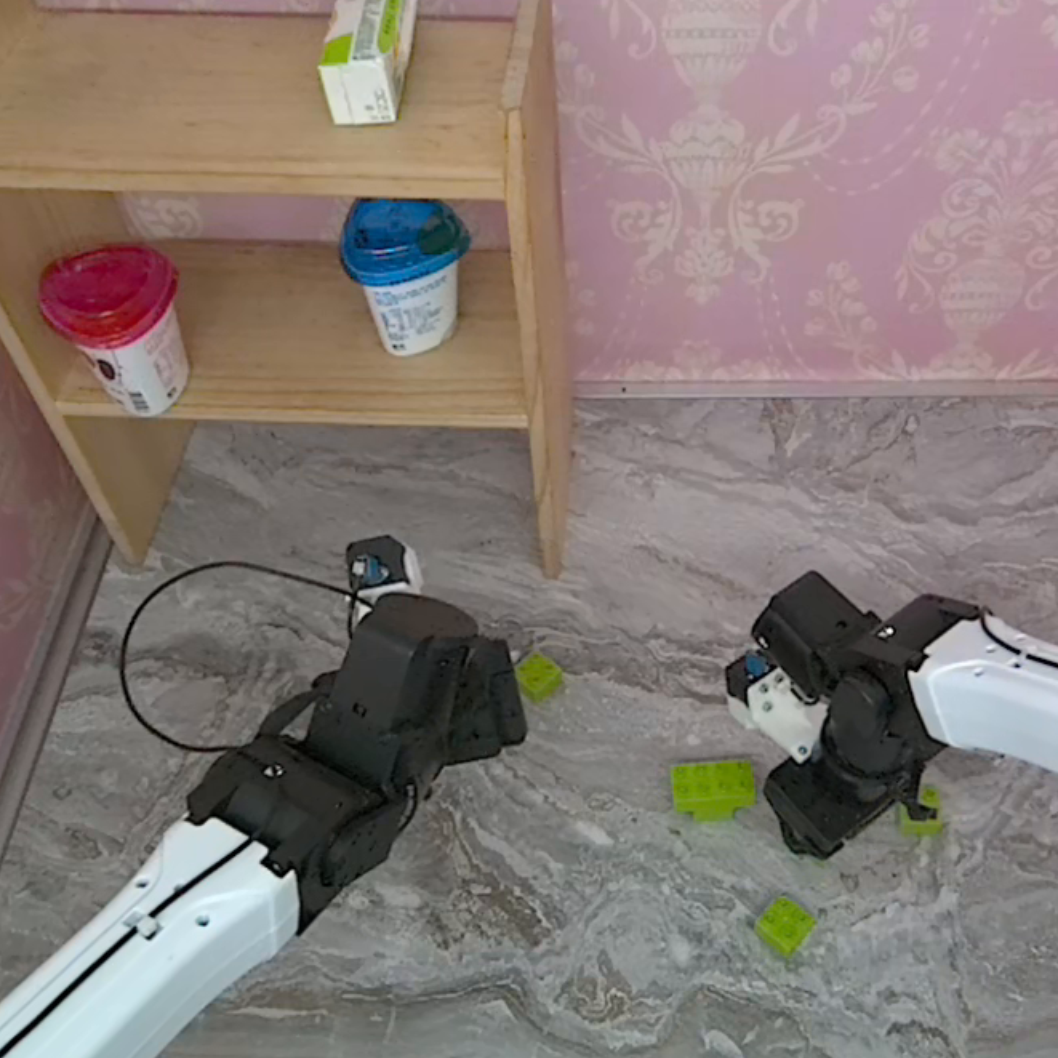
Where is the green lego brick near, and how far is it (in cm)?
(786, 925), 86.8 cm
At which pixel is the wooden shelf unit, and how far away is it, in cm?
(162, 266), 87.5 cm
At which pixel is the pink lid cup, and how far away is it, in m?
(144, 368), 0.870 m
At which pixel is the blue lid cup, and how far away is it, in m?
(407, 272), 0.881 m
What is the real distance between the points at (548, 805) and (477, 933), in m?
0.113
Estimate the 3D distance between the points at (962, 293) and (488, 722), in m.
0.696
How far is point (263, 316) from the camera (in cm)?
99.9
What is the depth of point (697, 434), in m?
1.199
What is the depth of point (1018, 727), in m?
0.612
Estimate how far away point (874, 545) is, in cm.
110.9
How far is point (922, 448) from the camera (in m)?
1.182
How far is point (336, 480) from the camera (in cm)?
115.8
